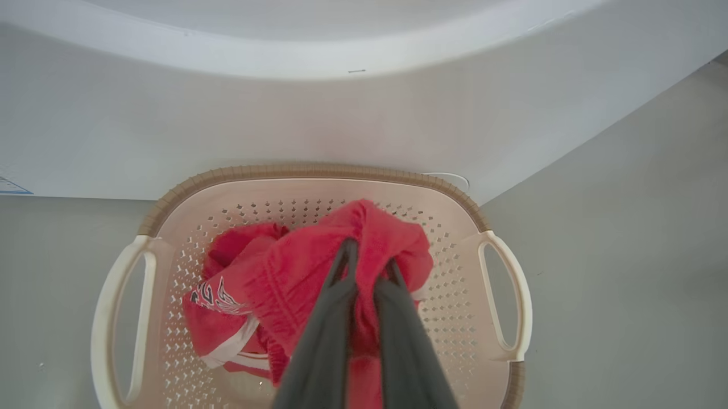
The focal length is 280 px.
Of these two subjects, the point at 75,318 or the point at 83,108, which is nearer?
the point at 83,108

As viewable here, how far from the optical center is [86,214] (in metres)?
0.304

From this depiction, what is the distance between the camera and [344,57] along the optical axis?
0.542 feet

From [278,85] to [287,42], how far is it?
2.8 centimetres

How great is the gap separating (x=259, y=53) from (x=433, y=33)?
0.336 ft

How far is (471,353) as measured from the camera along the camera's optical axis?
23.2cm

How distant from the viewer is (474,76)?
19.2cm

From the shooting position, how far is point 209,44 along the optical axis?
15.6 centimetres

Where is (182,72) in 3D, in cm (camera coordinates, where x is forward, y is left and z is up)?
(16.0, 11.2, 8.9)

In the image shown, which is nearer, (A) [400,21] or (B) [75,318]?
(A) [400,21]

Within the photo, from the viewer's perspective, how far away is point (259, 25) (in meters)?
0.155

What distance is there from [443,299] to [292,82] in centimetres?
22.6

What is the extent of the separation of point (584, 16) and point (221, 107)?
0.772 feet

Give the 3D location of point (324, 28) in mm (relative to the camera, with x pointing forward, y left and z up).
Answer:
(157, 25, 111)

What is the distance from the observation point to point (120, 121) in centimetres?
19.2

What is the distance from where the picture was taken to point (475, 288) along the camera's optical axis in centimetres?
23.9

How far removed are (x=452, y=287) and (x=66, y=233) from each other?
0.425m

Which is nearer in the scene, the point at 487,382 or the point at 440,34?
the point at 440,34

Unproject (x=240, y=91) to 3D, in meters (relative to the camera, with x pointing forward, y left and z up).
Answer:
(0.180, 0.085, 0.086)

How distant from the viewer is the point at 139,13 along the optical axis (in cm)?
14.1
